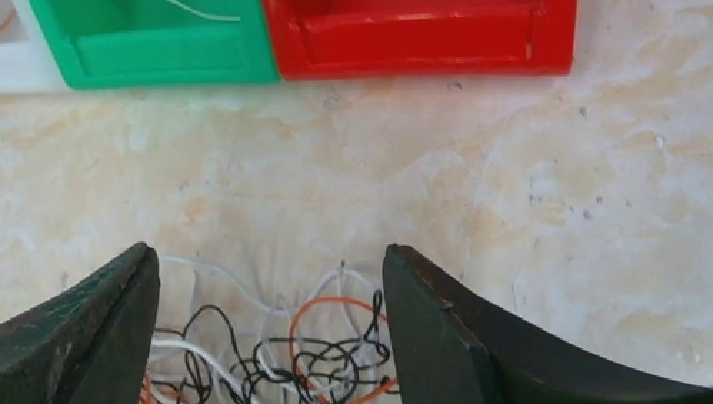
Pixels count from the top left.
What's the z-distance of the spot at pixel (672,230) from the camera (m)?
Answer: Roughly 0.245 m.
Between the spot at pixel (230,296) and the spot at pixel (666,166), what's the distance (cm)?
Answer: Roughly 19.1 cm.
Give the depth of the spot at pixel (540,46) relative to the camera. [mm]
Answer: Roughly 236 mm.
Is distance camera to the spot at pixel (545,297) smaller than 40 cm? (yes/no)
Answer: Yes.
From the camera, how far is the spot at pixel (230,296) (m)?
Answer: Roughly 0.289 m.
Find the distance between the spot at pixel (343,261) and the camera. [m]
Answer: Roughly 0.277 m.
